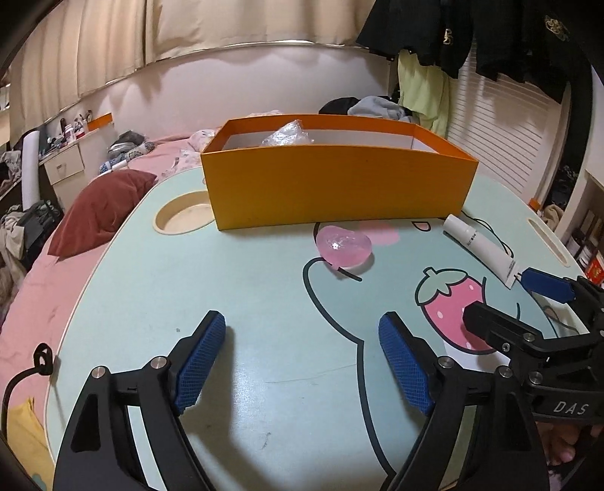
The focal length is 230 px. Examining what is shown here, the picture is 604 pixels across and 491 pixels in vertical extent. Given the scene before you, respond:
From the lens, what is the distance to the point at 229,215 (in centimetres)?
17.6

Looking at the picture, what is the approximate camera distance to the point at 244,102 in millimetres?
1183

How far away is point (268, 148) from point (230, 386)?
0.143 m

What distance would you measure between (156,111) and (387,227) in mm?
1594

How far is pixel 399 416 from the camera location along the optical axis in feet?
0.268

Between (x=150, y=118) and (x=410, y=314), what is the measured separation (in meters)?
1.681

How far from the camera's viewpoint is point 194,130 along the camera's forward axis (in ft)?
4.049

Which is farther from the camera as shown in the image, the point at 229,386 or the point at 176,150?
the point at 176,150

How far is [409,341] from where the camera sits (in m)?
0.084

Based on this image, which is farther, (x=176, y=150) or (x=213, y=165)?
(x=176, y=150)

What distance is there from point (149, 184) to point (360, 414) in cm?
99.2

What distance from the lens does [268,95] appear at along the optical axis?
117.5cm

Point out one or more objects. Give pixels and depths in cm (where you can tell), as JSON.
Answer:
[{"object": "pink jelly blob", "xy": [342, 246], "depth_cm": 15.1}, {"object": "crinkled clear wrapper", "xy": [289, 132]}, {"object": "orange box", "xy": [336, 185], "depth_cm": 16.9}]

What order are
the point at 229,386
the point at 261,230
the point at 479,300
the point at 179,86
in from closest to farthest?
the point at 229,386, the point at 479,300, the point at 261,230, the point at 179,86

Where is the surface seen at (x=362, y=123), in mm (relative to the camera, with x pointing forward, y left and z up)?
(250, -78, 162)

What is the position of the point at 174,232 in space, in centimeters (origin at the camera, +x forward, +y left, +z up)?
(18.7, 11.2, 1.9)

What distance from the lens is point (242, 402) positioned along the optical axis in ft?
0.294

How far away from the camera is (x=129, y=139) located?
3.450 feet
